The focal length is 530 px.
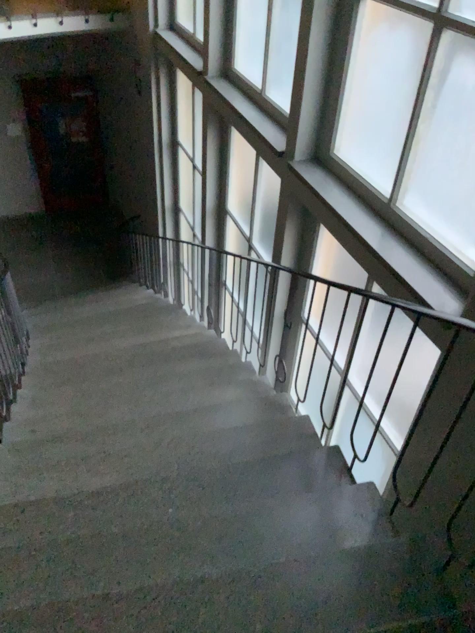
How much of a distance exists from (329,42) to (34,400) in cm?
276

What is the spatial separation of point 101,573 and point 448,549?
127cm

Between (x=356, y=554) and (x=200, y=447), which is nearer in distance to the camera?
(x=356, y=554)

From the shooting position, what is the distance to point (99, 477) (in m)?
2.36

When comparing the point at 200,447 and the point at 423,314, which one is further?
the point at 200,447

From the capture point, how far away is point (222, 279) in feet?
15.5

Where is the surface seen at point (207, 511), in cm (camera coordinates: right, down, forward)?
(-11, 77, 203)

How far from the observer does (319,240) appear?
140 inches

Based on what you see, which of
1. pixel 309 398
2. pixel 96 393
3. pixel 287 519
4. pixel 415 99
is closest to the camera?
pixel 287 519

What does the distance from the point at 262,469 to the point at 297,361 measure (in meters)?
0.85

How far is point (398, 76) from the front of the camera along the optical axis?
235cm

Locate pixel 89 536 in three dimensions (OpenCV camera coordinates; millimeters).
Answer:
(-536, 826, 1926)

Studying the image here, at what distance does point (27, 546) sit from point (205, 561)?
0.67m

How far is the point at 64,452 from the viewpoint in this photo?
2643 mm

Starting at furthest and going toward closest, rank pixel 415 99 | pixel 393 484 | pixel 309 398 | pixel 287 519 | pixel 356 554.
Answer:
pixel 309 398, pixel 415 99, pixel 393 484, pixel 287 519, pixel 356 554

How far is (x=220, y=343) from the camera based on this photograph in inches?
175

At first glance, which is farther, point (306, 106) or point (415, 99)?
point (306, 106)

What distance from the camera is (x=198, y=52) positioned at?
449 centimetres

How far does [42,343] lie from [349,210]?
312 cm

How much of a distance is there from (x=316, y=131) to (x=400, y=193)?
2.62ft

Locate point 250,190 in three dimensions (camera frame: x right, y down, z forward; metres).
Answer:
(0.11, -0.95, 4.19)

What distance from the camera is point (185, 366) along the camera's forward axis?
12.8 feet

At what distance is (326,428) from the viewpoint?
267 cm
